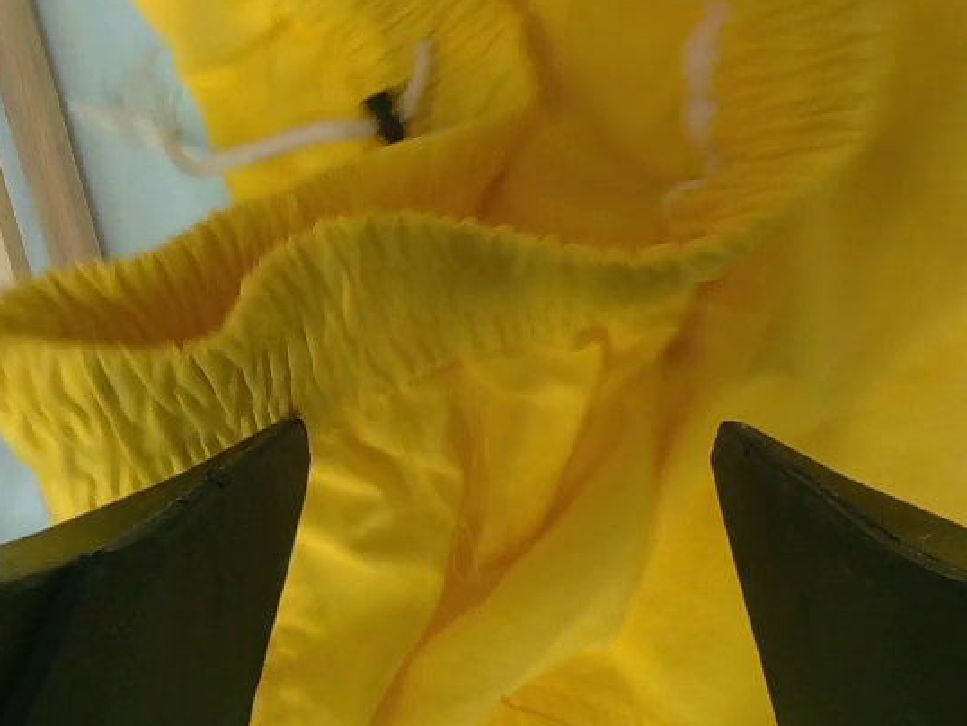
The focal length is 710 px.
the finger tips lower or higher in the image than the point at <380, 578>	higher
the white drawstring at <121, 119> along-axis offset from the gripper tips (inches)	5.6
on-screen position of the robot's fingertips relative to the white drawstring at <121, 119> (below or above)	below
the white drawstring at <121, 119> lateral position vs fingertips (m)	left: 0.140
